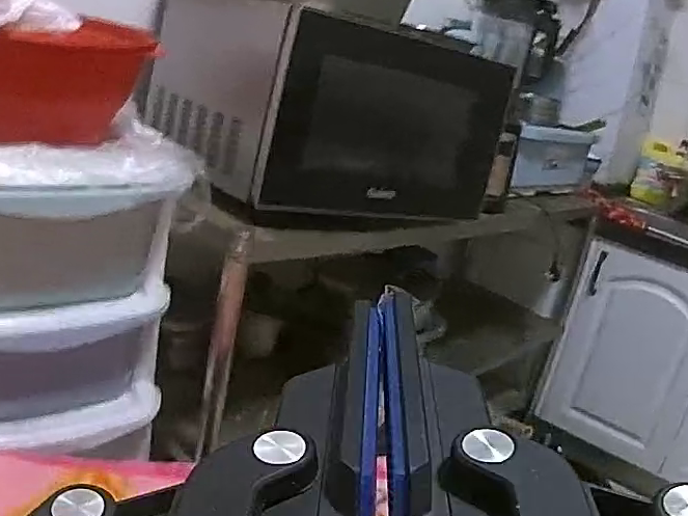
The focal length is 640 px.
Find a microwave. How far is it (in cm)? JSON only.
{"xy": [304, 107], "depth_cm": 79.1}
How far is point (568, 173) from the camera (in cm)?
156.3
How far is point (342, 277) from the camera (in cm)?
114.6
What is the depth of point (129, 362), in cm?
76.3
